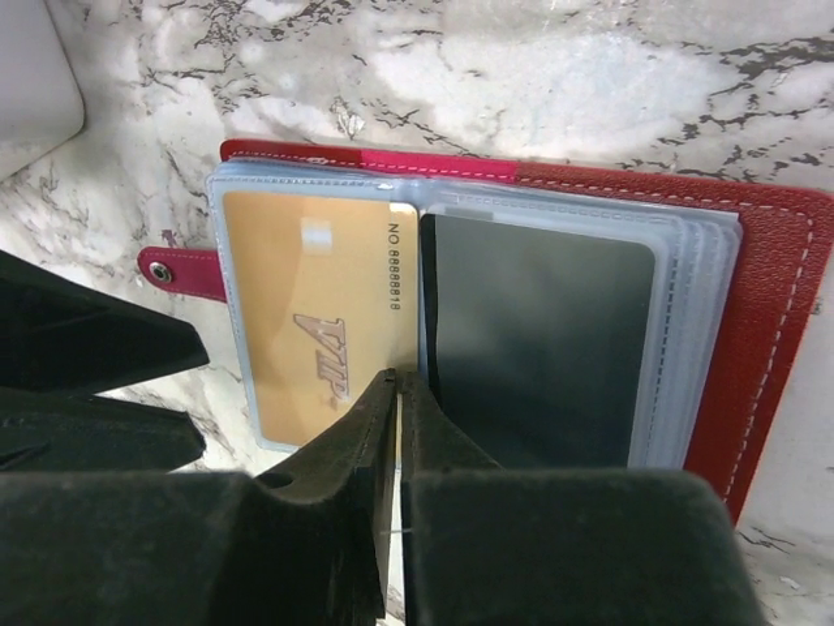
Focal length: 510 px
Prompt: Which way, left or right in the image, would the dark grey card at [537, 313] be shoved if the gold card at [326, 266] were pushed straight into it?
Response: Right

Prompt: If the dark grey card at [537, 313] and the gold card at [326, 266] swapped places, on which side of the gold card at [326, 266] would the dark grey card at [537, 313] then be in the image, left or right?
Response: Left

